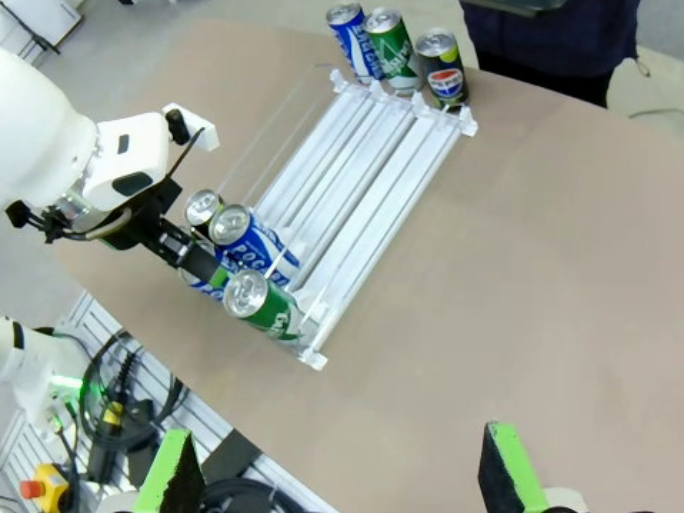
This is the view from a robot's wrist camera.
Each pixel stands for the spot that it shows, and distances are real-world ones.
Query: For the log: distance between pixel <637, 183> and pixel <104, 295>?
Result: 0.807 meters
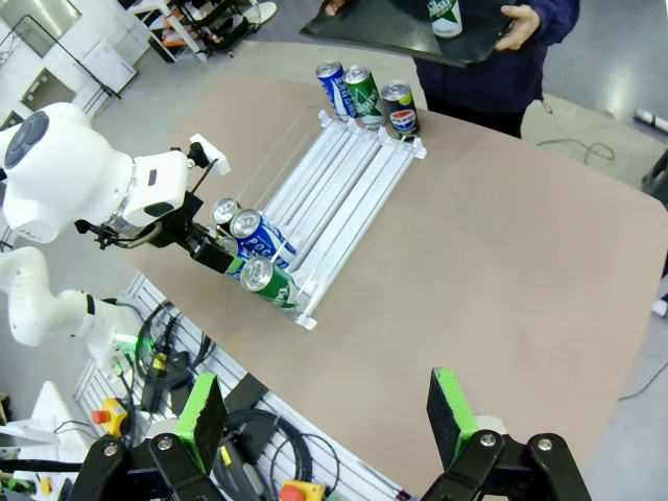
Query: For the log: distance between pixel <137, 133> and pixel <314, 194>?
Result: 2.736 meters
